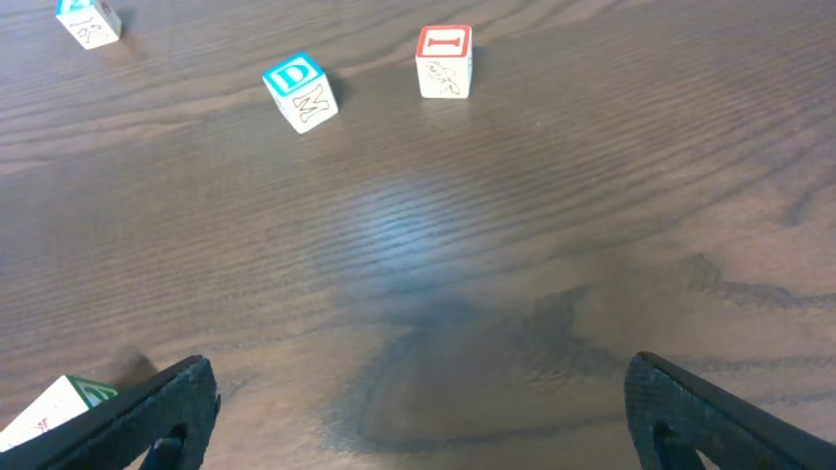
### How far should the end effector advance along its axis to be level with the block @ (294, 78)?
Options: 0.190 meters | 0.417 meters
0.190 meters

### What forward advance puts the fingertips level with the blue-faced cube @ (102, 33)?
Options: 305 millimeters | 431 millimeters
305 millimeters

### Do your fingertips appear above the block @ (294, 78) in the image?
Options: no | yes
no

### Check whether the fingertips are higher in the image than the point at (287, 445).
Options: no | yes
yes

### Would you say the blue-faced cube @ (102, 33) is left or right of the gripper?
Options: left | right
left

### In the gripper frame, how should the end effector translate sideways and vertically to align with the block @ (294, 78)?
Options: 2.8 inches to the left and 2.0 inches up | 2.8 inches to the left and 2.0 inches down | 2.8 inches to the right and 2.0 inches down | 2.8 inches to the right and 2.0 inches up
2.8 inches to the left and 2.0 inches up

